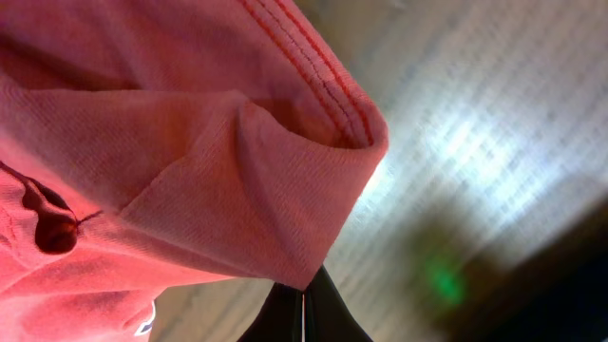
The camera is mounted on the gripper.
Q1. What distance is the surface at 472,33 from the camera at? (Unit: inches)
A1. About 3.7 inches from the camera.

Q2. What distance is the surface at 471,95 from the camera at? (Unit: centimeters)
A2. 10.2 centimeters from the camera.

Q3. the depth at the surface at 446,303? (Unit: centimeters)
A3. 14.7 centimeters, roughly.

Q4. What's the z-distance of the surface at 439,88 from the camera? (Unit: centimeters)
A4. Maybe 10.2 centimeters.

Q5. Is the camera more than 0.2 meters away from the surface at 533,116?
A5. No

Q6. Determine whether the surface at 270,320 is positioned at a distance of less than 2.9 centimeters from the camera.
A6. No

